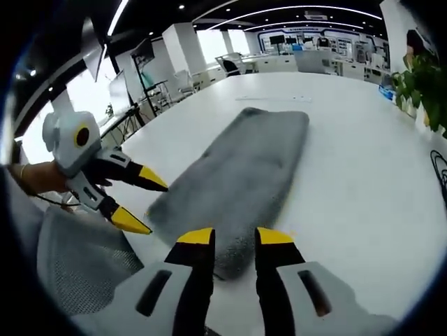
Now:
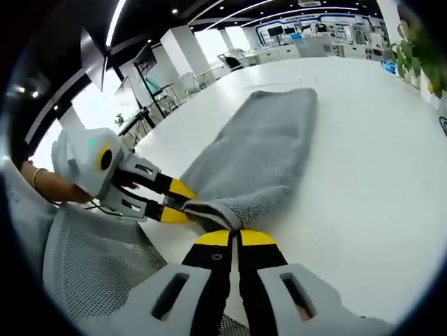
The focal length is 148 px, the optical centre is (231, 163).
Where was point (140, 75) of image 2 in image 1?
[136, 67]
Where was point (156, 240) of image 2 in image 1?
[137, 247]
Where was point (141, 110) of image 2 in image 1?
[132, 107]
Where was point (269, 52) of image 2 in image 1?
[267, 60]
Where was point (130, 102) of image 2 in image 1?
[122, 95]
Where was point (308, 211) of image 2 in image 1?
hidden
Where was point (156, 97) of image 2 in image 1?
[148, 92]
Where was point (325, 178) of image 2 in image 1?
[305, 209]
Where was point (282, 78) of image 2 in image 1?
[277, 92]
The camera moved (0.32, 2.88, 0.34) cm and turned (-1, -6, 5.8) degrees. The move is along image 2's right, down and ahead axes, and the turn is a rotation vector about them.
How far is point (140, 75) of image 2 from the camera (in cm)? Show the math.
In image 1: (136, 67)
Lens distortion: too large to triangulate
Depth by eye ≈ 140.5 cm
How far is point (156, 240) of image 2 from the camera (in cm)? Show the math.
In image 1: (137, 247)
Lens distortion: too large to triangulate
Depth by eye ≈ 18.8 cm
